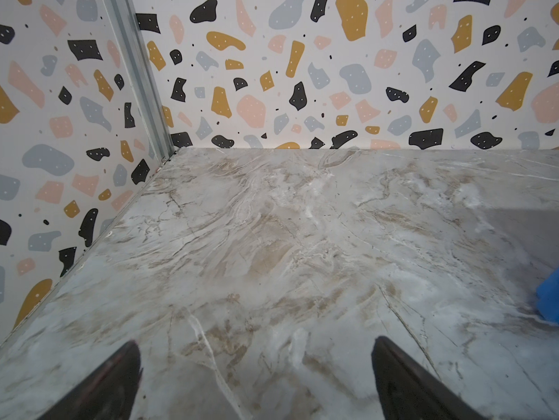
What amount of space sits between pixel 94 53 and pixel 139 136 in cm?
13.6

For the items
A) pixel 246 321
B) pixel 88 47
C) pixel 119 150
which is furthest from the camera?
pixel 119 150

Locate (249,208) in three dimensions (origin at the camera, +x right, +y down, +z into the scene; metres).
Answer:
(-0.043, -0.001, 0.326)

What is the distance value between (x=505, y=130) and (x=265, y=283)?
0.511 metres

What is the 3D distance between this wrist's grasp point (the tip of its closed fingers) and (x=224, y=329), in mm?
121

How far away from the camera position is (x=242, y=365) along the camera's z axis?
17.7 centimetres

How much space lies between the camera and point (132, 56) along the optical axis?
15.59 inches

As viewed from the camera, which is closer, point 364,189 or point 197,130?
point 364,189

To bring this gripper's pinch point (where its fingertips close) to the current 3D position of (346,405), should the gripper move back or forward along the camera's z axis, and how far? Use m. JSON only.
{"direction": "forward", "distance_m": 0.069}

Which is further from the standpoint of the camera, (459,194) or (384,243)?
(459,194)

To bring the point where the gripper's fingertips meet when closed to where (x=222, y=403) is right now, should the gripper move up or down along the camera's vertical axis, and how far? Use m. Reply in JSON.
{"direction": "down", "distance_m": 0.073}

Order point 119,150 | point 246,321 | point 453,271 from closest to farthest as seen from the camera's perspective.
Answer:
point 246,321, point 453,271, point 119,150

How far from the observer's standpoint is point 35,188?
0.260m

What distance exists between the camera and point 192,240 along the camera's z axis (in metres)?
0.278

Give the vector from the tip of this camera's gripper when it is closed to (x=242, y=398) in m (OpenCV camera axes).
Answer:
(-0.016, 0.071, 0.069)

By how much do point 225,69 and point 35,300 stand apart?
0.435 m

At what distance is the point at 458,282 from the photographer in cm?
23.8

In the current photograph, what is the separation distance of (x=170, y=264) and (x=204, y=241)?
0.046 metres

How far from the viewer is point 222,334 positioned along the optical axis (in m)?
0.194

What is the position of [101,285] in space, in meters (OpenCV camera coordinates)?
(-0.191, 0.075, 0.228)

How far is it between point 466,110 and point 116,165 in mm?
617

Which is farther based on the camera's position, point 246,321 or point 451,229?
point 451,229

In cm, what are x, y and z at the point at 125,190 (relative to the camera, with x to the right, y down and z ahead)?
(-28.7, -3.3, 40.9)

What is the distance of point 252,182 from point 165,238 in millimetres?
157

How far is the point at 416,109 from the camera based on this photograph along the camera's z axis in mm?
454

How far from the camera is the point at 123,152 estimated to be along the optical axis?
1.321 ft

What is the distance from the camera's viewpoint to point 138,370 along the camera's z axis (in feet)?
0.276
